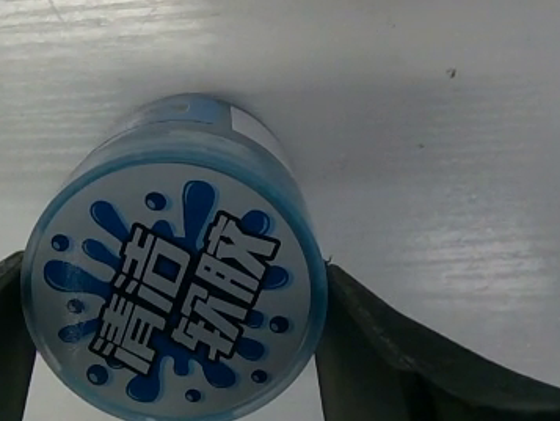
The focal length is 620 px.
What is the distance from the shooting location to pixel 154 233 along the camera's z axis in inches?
4.67

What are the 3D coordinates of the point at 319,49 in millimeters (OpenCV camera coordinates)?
(11, -47, 182)

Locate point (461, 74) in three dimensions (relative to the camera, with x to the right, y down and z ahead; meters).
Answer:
(0.052, -0.040, 0.187)

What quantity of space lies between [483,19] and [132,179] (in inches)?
4.69

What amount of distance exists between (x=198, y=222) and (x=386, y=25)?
9.5 centimetres

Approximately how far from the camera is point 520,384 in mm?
80

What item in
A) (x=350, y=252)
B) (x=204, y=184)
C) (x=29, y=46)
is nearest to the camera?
(x=204, y=184)

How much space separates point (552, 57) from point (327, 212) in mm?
79

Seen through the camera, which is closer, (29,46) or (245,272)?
(245,272)

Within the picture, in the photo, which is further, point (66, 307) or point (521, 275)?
point (521, 275)

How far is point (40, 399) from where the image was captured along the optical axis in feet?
0.707

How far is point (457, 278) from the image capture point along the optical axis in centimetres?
20.9

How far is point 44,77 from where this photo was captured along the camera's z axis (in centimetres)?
17.9

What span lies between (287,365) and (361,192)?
80mm

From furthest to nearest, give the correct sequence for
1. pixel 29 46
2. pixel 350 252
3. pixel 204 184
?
pixel 350 252 > pixel 29 46 > pixel 204 184

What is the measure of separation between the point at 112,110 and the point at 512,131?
0.121 metres

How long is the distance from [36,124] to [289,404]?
0.129 meters

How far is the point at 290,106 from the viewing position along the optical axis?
18.7 cm

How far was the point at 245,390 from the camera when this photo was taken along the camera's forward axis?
0.430 feet

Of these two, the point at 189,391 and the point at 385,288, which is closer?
the point at 189,391

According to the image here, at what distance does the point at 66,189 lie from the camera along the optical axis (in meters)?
0.115

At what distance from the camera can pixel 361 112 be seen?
7.43 inches

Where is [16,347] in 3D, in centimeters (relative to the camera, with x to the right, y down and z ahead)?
(-5.3, 2.8, 11.9)
